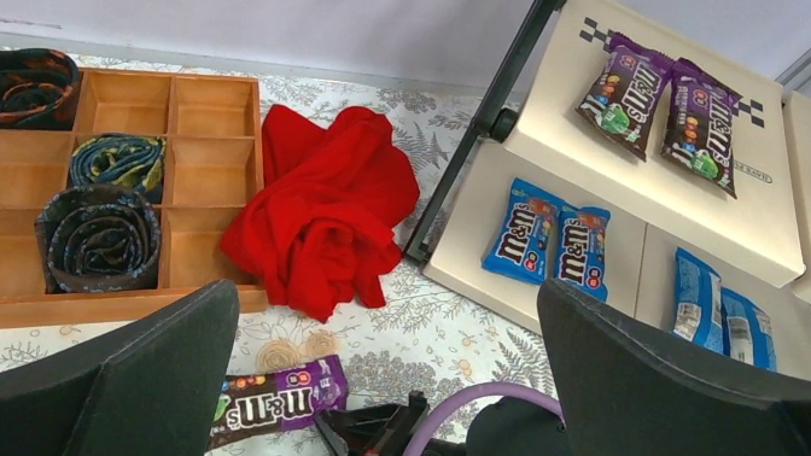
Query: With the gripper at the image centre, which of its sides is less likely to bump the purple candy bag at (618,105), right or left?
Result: left
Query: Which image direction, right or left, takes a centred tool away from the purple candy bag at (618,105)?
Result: left
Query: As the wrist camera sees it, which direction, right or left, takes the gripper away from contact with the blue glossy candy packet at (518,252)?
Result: left
